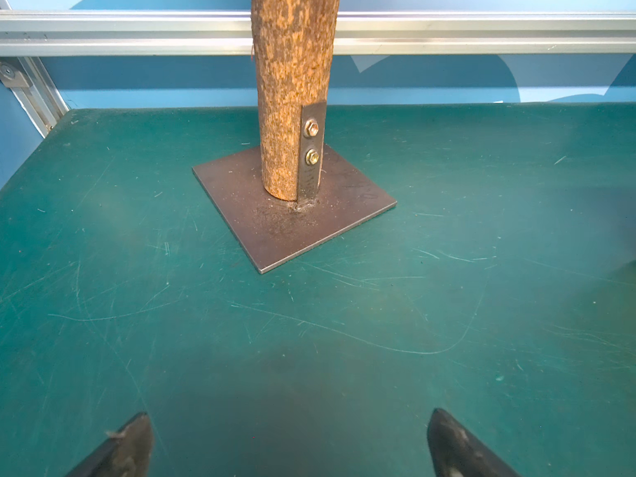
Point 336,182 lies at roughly 26.8 centimeters from the camera.
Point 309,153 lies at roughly 20.9 centimeters from the camera.
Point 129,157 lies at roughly 27.4 centimeters from the camera.
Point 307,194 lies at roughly 24.0 centimeters from the camera.
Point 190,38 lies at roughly 29.8 centimeters from the camera.
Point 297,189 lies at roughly 23.2 centimeters from the camera.
